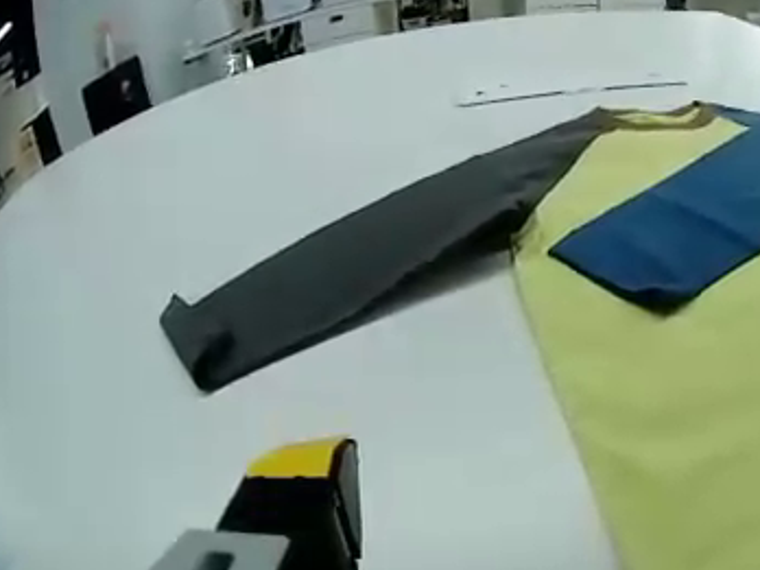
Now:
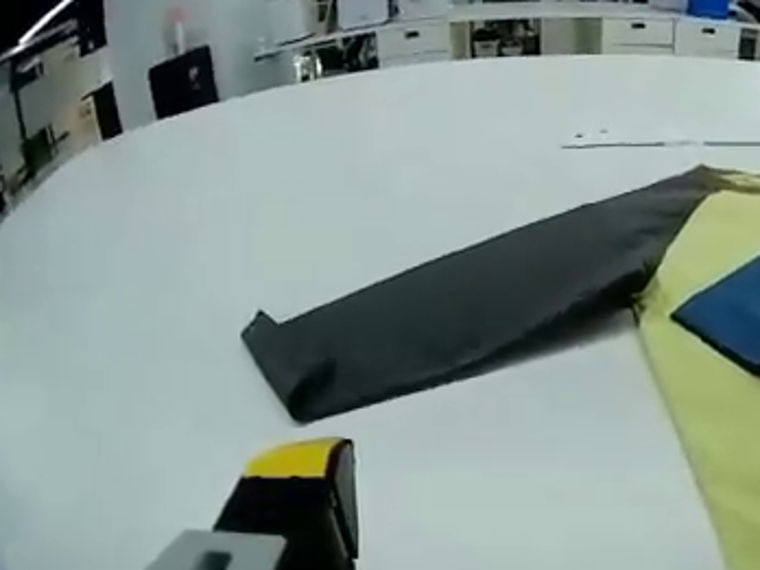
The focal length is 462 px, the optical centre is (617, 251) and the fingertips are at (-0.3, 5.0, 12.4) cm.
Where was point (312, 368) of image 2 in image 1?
[212, 340]
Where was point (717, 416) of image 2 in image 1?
[590, 348]
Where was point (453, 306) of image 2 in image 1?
[339, 266]
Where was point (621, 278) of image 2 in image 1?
[493, 218]
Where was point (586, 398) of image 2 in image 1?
[456, 339]
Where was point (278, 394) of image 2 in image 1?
[187, 369]
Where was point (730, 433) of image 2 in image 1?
[604, 365]
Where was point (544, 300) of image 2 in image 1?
[421, 248]
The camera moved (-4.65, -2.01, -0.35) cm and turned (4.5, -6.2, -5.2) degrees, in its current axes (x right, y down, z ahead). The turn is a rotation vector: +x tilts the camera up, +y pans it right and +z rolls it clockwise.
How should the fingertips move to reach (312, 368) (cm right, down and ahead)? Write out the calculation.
Same point in image 1: (212, 340)
Lens distortion: too large to triangulate
Depth by eye ≈ 21.7 cm
Right of the camera ≈ -17.5 cm
Down from the camera ≈ 6.8 cm
Offset = (right, down, depth) − fingertips = (-17.5, 6.8, 21.7) − (-0.3, 5.0, 12.4) = (-17.2, 1.8, 9.3) cm
Would the fingertips close on that exact spot? no
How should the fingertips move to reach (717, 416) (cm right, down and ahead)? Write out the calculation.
Same point in image 1: (590, 348)
Lens distortion: too large to triangulate
Depth by eye ≈ 22.4 cm
Right of the camera ≈ 5.2 cm
Down from the camera ≈ 8.5 cm
Offset = (right, down, depth) − fingertips = (5.2, 8.5, 22.4) − (-0.3, 5.0, 12.4) = (5.5, 3.5, 10.0) cm
Would the fingertips close on that exact spot? no
